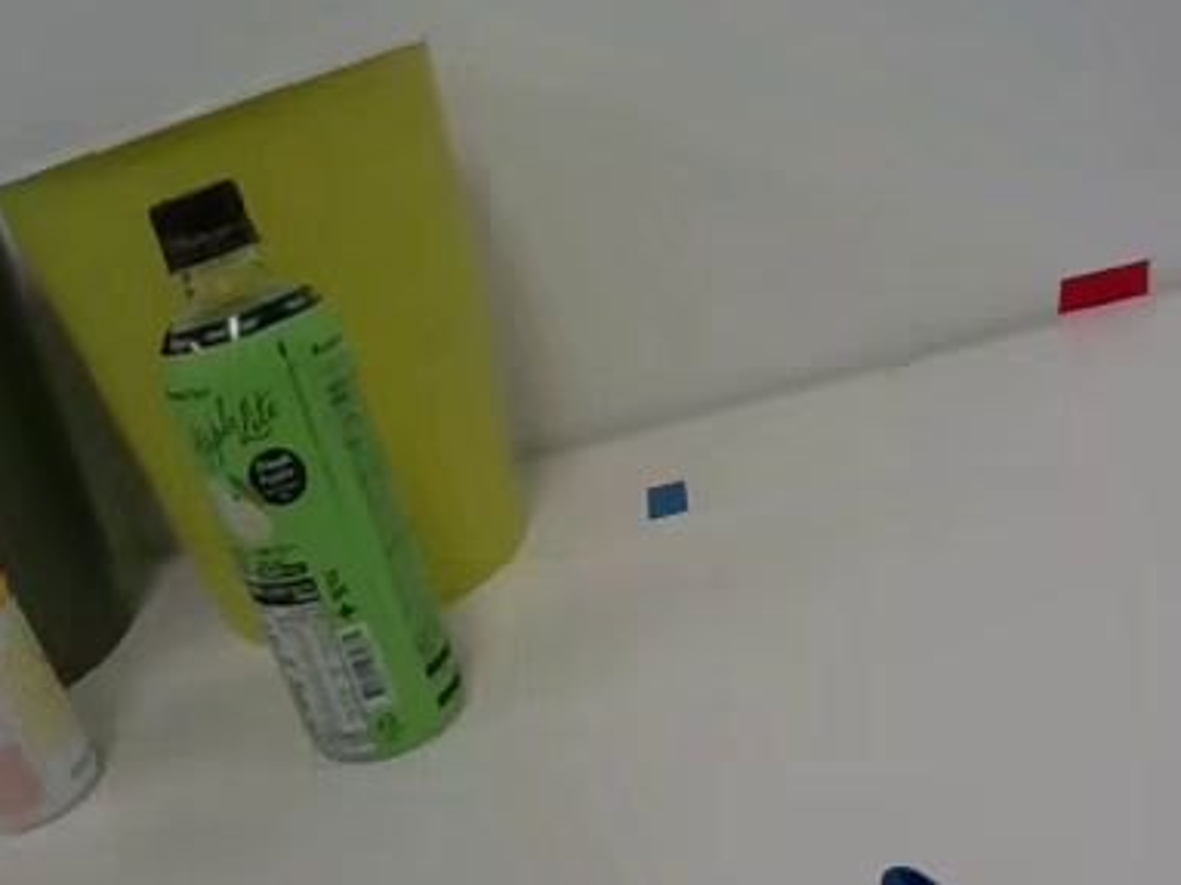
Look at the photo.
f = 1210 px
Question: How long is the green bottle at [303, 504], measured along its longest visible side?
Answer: That's around 0.203 metres.

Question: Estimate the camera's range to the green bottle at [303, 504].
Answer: Close to 0.403 metres.

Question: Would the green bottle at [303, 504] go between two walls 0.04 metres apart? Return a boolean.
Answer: False

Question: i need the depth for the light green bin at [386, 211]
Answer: The depth is 0.480 metres.

